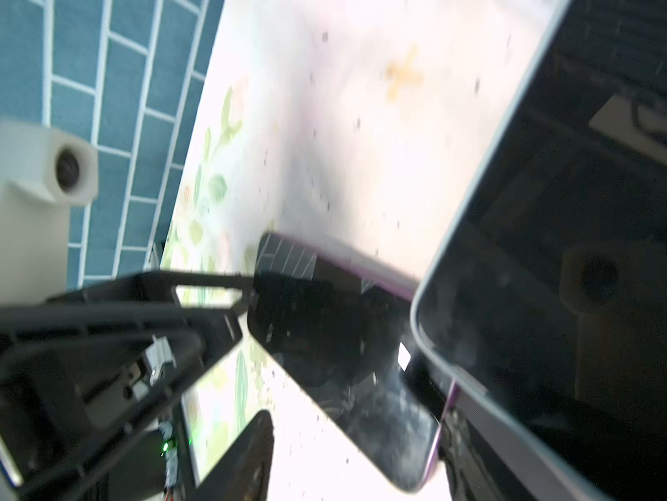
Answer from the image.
Pixel (605, 332) is how far from the camera? Reply in plain English.
Answer:
Roughly 6.4 cm.
Is pixel (319, 465) farther from the camera than pixel (31, 165), or is it the other way around? Reply in plain English.
Answer:
Pixel (319, 465) is farther.
How far is it from pixel (274, 150) over to pixel (389, 250)? Reply in plain English.
Answer:
My estimate is 13.1 cm.
Please tell me the depth of pixel (274, 150) as seen from the camera. Reply in plain English.
Answer:
21.5 cm from the camera.
